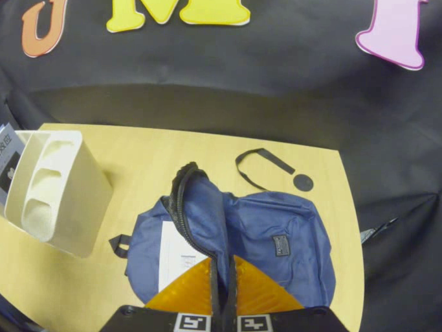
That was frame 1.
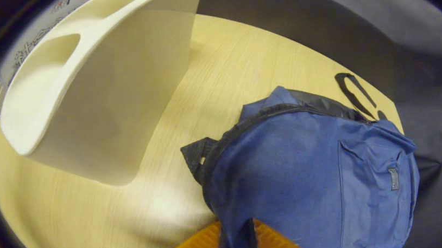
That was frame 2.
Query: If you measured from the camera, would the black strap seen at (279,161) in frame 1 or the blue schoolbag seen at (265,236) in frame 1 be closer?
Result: blue schoolbag
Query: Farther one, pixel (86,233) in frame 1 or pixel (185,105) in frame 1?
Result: pixel (185,105) in frame 1
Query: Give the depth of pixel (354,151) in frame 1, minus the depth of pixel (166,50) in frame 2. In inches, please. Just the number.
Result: 15.0
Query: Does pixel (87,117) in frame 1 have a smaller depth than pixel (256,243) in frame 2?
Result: no
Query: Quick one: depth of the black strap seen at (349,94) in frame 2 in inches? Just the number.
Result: 13.7
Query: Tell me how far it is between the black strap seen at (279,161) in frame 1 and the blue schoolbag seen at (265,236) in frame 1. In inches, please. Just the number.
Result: 10.4
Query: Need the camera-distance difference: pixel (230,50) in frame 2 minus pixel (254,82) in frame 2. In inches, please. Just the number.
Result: 1.9
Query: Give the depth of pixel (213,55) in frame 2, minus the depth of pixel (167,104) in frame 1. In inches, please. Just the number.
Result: -9.6
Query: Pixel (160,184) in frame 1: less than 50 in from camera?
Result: yes
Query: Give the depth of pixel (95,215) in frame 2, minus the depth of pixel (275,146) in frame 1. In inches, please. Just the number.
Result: -18.4
